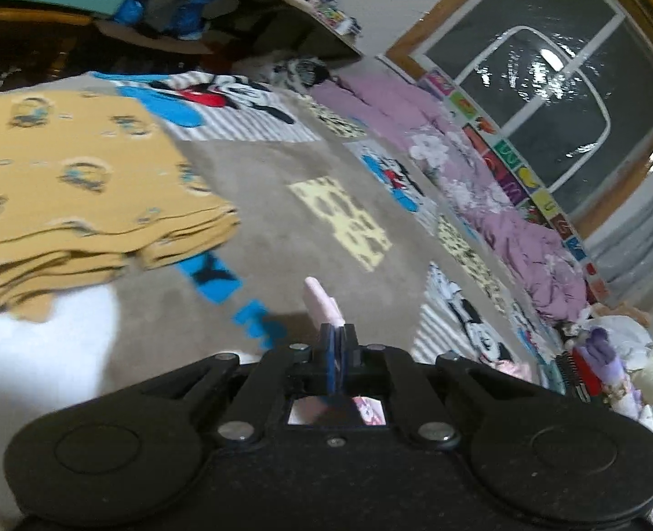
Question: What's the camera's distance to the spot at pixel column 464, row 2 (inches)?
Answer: 51.5 inches.

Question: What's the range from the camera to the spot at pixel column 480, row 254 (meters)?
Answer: 1.018 meters.

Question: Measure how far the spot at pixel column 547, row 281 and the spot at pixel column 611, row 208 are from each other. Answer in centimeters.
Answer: 71.5 centimeters.

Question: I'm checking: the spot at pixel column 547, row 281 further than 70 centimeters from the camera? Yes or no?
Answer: Yes.

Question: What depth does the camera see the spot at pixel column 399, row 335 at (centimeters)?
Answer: 33.2 centimeters.

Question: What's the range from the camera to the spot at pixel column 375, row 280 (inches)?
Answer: 14.8 inches.

